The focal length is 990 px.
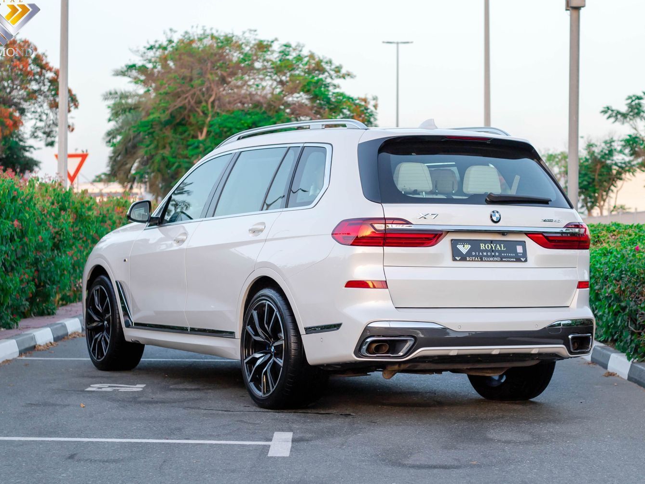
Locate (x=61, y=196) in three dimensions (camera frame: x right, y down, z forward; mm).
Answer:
(-3494, -607, 13372)

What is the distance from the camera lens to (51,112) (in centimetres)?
4388

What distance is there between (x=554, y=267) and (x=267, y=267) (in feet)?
5.88

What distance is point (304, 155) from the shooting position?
658 centimetres

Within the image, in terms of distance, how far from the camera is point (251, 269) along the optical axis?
6533 millimetres

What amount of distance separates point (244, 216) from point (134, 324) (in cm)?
184

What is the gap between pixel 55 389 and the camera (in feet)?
24.4

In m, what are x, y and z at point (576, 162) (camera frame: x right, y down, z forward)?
(4.01, -1.26, 15.56)

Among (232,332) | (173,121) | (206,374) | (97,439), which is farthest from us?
(173,121)

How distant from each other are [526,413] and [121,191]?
13785mm

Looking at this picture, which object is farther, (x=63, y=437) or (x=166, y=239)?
(x=166, y=239)

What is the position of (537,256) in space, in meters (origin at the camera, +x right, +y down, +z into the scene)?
(1.31, 0.09, 6.02)

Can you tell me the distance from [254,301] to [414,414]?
1276mm

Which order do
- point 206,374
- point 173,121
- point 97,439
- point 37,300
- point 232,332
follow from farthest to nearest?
1. point 173,121
2. point 37,300
3. point 206,374
4. point 232,332
5. point 97,439

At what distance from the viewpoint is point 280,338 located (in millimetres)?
6320

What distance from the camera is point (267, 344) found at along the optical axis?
6466mm

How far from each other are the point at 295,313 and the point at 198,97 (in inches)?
1454

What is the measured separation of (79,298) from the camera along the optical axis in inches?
582

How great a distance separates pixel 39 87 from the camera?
139 feet

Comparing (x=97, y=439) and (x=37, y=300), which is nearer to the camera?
(x=97, y=439)

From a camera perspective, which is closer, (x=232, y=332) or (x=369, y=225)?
(x=369, y=225)

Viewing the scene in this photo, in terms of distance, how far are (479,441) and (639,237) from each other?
6250 mm

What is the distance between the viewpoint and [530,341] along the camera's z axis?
590cm
